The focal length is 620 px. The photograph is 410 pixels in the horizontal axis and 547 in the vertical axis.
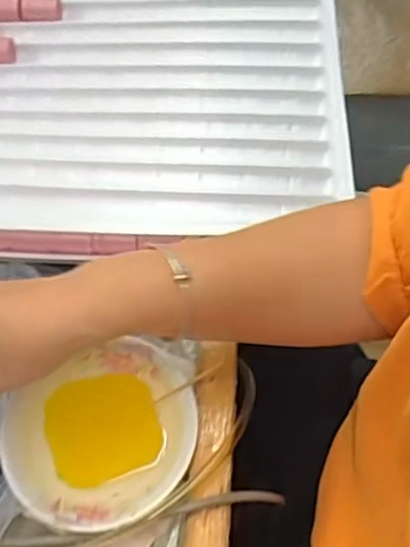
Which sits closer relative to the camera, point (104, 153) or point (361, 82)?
point (104, 153)

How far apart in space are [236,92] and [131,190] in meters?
0.141

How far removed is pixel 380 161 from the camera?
1.049 meters

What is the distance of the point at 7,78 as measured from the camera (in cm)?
55.6

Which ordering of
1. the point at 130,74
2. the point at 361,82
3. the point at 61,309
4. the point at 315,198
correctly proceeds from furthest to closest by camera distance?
the point at 361,82 → the point at 130,74 → the point at 315,198 → the point at 61,309

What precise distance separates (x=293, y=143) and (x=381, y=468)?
263 mm

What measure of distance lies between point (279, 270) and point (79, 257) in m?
0.179

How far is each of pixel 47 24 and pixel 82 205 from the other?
9.04 inches

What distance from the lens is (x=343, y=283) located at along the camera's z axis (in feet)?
1.208

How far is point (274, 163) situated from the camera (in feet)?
1.636

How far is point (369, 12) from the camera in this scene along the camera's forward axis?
95.4 centimetres

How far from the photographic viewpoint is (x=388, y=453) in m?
0.371

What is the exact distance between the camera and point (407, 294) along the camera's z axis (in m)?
0.352

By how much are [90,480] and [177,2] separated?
17.60 inches

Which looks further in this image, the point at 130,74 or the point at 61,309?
the point at 130,74

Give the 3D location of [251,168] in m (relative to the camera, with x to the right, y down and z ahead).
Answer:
(0.036, -0.083, 0.493)

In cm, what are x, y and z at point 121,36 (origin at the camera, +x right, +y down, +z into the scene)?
(-7.9, -22.2, 58.1)

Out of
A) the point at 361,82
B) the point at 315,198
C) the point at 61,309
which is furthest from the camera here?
the point at 361,82

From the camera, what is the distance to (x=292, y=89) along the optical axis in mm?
544

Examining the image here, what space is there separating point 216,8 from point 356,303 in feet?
1.184

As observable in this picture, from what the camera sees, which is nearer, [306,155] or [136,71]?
[306,155]

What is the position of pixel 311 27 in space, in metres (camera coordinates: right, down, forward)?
(0.099, -0.229, 0.582)

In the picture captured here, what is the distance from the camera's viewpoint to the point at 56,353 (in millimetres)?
345
